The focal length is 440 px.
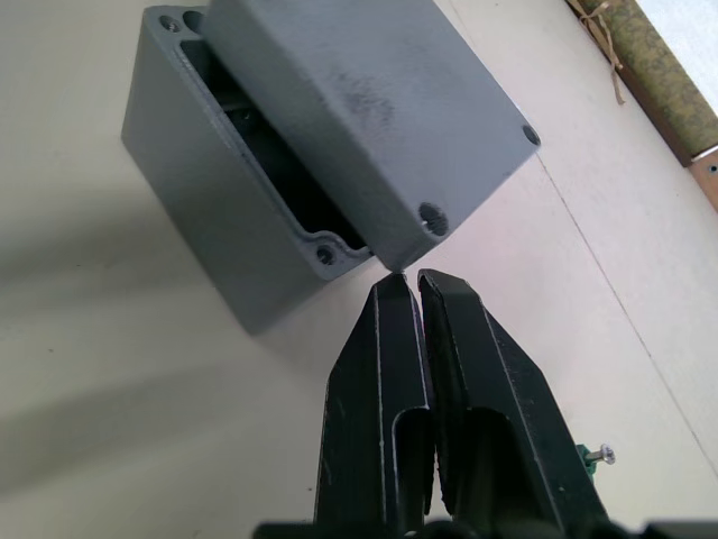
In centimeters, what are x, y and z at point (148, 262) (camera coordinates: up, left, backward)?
(0.1, 5.1, -10.5)

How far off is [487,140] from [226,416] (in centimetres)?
8.8

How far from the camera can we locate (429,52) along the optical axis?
0.348ft

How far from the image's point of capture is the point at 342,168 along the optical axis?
0.086m

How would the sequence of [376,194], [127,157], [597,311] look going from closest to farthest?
[376,194]
[127,157]
[597,311]

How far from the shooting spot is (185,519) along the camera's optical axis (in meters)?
0.084

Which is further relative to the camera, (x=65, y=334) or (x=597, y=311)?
(x=597, y=311)

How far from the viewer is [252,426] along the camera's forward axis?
0.100 m

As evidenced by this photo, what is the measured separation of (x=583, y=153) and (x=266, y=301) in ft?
0.886

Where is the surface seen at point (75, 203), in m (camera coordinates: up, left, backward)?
(0.015, 0.066, -0.101)

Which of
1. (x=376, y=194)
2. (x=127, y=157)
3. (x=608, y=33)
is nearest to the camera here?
(x=376, y=194)

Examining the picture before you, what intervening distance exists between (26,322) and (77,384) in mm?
16

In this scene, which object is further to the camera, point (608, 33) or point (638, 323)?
point (608, 33)

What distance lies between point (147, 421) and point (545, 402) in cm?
7.6

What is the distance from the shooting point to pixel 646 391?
207mm

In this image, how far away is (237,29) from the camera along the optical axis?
8.3 centimetres

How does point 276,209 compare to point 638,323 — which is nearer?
point 276,209

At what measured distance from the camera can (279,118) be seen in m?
0.088

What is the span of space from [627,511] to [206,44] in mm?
197

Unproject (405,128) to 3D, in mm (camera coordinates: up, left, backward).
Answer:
(28, -9, -90)

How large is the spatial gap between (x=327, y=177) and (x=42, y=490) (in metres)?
0.076

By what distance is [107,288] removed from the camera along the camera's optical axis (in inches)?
3.80

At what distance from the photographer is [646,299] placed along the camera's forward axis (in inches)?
9.91
